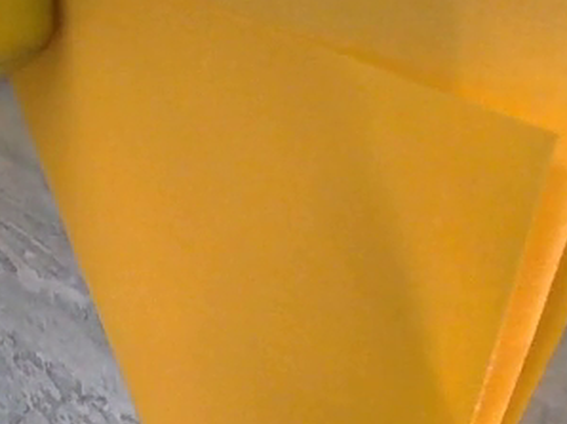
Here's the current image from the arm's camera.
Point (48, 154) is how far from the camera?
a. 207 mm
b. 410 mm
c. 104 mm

c

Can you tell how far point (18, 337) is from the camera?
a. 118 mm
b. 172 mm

a

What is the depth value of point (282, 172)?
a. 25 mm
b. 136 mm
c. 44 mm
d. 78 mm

d

